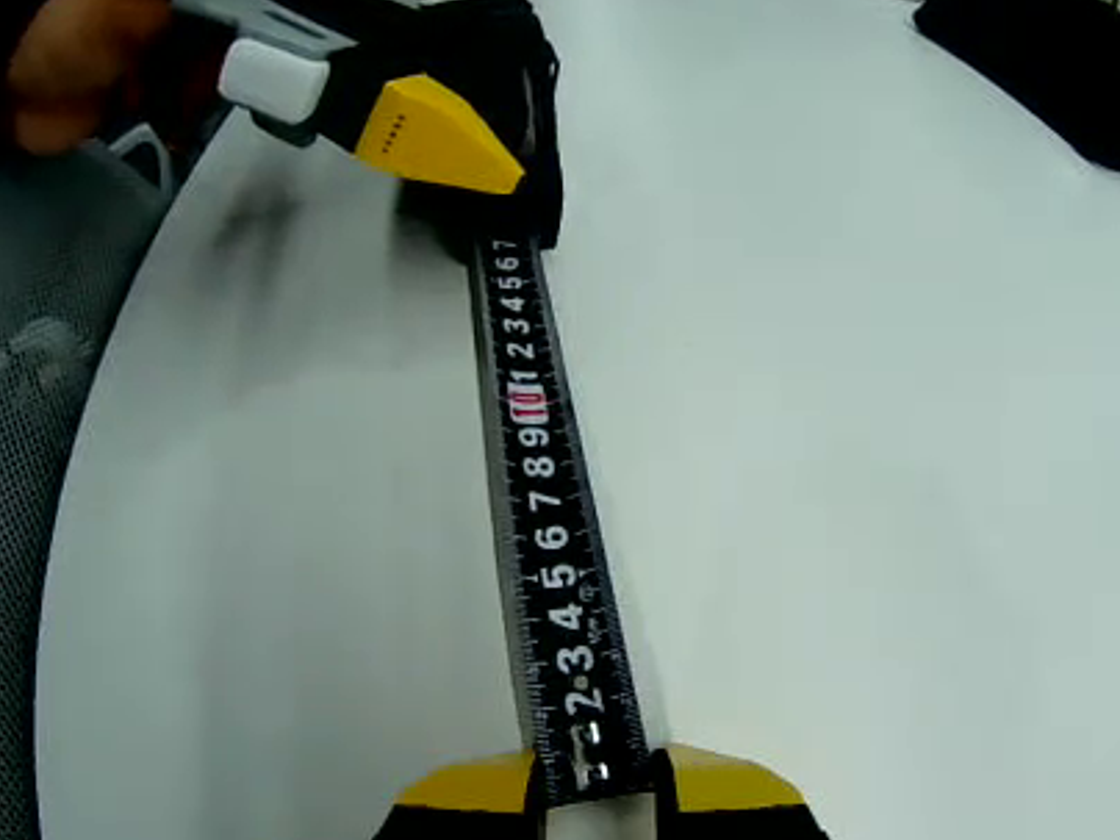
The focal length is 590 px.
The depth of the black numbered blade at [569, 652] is 4.9 inches.
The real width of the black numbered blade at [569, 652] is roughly 0.9 inches.
